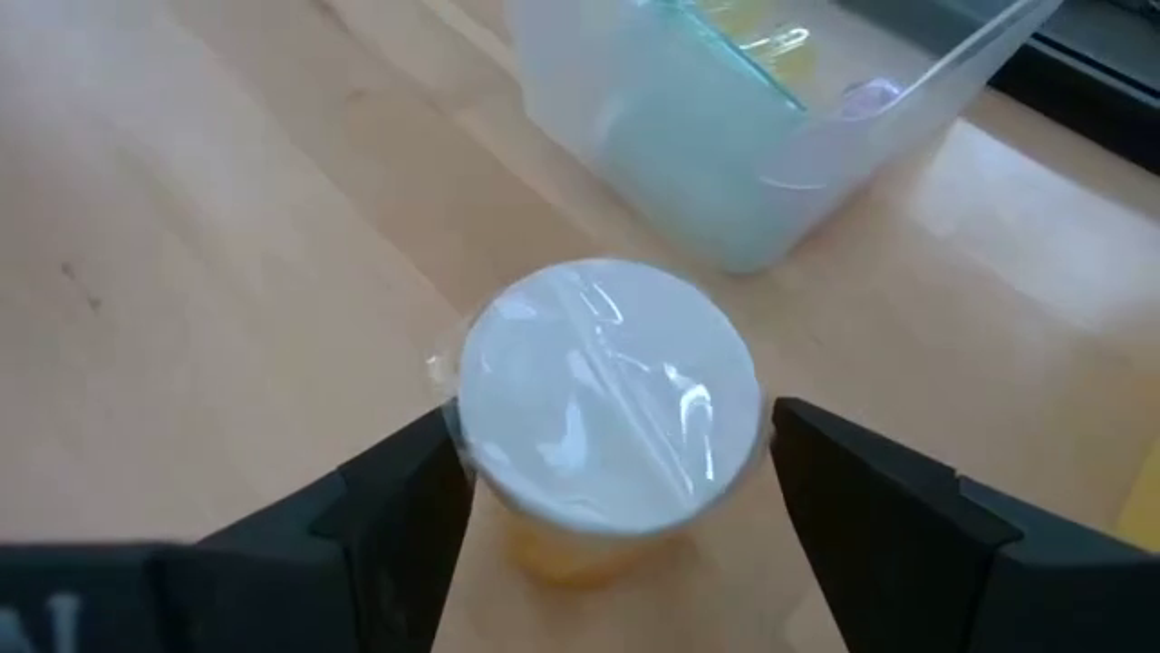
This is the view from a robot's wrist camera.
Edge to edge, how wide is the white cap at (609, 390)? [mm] About 47 mm across.
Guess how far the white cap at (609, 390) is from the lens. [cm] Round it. That's 9 cm.
